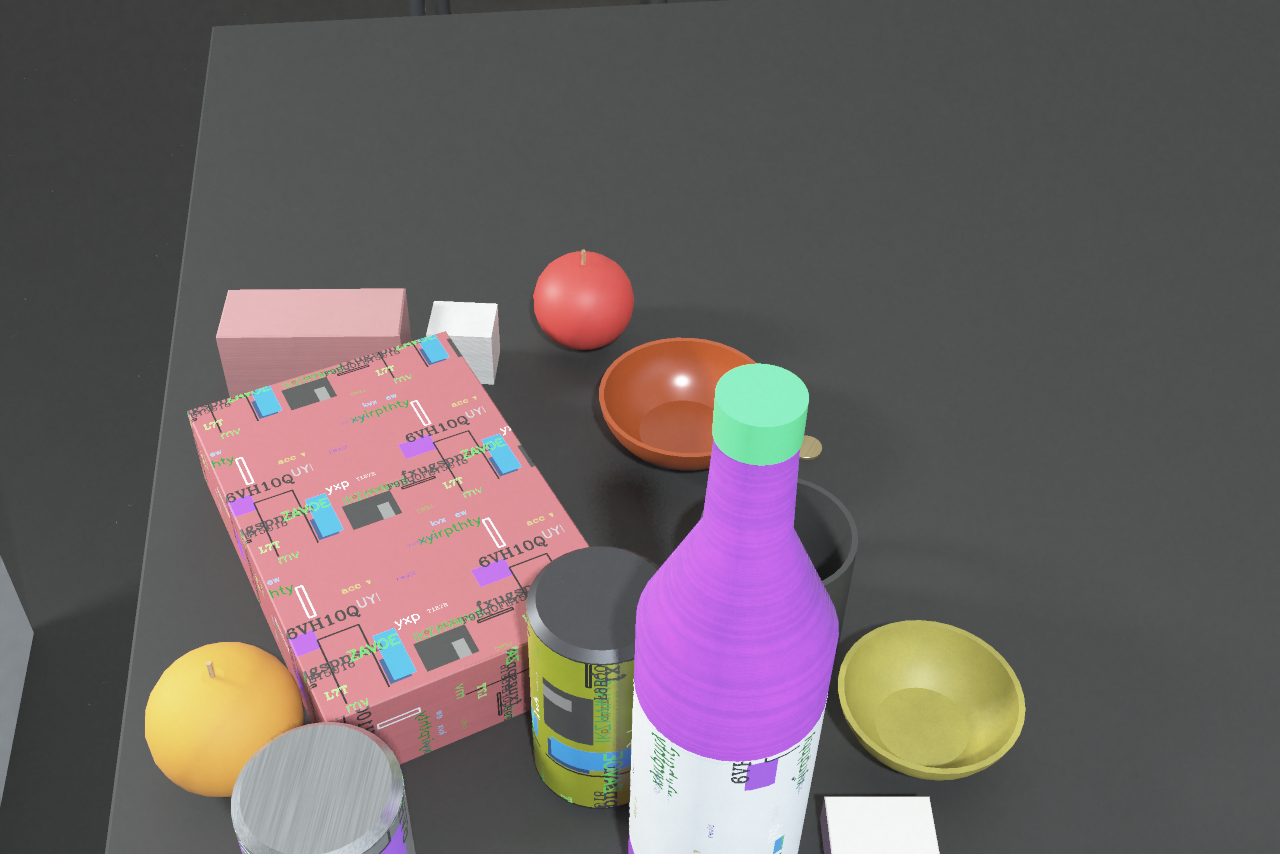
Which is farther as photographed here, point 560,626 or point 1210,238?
point 1210,238

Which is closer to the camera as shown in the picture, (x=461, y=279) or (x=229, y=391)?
(x=229, y=391)

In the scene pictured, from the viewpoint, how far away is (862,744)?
69.7 cm

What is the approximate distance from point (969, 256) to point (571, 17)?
441 millimetres

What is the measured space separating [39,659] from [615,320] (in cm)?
111.4

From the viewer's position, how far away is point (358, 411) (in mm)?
809

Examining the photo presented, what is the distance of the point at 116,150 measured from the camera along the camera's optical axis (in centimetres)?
247.9

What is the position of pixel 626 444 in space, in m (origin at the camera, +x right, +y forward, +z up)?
(-0.008, 0.834, -0.010)

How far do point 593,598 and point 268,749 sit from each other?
0.149 meters

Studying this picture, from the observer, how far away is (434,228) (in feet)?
3.369

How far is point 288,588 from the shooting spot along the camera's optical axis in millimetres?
716

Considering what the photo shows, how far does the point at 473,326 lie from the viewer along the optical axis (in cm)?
89.0

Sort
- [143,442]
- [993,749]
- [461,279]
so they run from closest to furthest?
[993,749]
[461,279]
[143,442]

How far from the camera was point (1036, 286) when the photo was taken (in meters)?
0.994

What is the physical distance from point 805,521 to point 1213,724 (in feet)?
0.755

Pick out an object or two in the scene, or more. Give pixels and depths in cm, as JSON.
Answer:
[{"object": "bowl", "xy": [667, 399], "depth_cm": 89.6}, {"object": "bottle", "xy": [734, 646], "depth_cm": 50.7}]

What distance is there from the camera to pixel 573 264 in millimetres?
905

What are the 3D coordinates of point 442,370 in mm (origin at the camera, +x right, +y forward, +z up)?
(-114, 835, 33)
